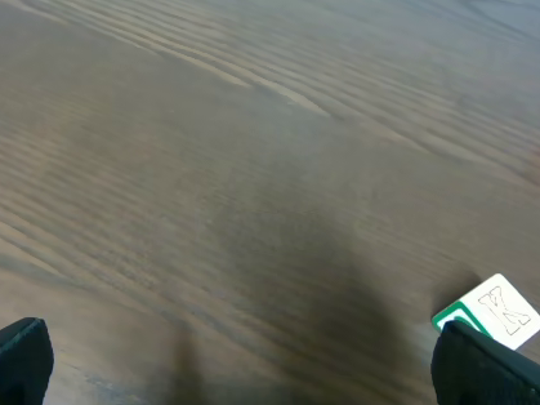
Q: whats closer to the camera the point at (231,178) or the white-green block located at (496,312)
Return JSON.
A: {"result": "white-green block located at (496,312)"}
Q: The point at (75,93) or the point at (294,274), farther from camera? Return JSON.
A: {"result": "point at (75,93)"}
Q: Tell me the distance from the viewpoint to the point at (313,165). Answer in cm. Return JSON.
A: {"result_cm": 27.6}
